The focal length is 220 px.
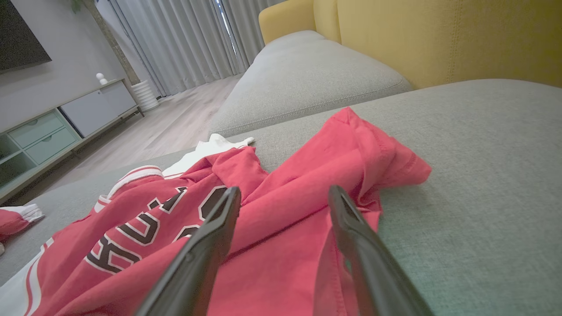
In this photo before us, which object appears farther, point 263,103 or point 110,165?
point 110,165

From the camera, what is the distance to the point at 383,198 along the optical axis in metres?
0.18

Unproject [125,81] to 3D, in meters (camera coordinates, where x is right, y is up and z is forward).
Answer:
(-1.884, 1.141, 2.565)

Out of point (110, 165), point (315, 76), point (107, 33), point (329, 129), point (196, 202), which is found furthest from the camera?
point (107, 33)

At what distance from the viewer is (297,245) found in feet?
0.48

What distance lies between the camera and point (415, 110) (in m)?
0.29

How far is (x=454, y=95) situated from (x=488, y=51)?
224 millimetres

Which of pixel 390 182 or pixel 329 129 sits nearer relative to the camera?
pixel 390 182

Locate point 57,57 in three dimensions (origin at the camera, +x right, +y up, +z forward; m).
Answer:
(-2.331, 1.235, 2.121)

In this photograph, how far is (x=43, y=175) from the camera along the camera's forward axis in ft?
6.16

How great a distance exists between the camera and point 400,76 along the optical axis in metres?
0.53

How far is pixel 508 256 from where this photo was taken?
123 millimetres

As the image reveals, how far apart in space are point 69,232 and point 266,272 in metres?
0.24

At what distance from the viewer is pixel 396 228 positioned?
0.15 meters

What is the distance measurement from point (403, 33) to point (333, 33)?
104.4cm

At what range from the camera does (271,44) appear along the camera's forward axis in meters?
1.96

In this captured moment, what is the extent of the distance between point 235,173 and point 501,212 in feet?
0.68

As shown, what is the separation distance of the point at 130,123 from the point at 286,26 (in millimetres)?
2198

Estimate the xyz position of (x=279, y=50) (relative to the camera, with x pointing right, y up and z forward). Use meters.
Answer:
(-0.011, 0.803, 1.372)

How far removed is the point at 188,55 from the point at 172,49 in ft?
0.80

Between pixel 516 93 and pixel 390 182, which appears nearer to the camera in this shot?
pixel 390 182

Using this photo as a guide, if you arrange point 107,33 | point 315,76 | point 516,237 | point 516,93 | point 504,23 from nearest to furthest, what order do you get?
point 516,237 → point 516,93 → point 504,23 → point 315,76 → point 107,33

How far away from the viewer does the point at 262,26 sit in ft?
7.87
